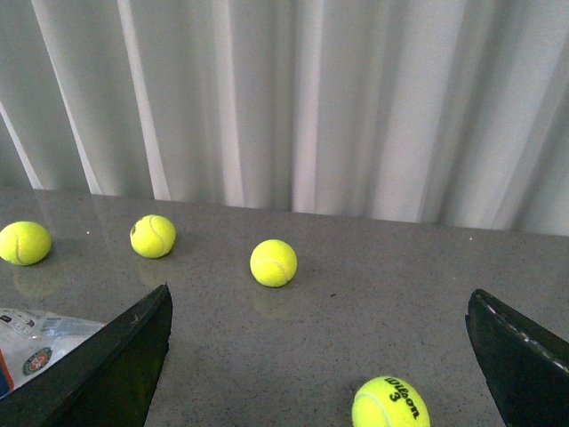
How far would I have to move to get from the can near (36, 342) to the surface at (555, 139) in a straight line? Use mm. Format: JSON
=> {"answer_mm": 778}
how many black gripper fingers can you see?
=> there are two, one on each side.
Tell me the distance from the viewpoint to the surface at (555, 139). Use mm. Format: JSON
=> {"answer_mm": 585}
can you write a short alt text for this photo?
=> tennis balls and a clear plastic item on a dark tabletop in front of a pale curtain, seen between two black gripper fingers.
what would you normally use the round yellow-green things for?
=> they're tennis balls, so they're for playing tennis.
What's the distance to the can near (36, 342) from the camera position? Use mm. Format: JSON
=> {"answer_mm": 343}
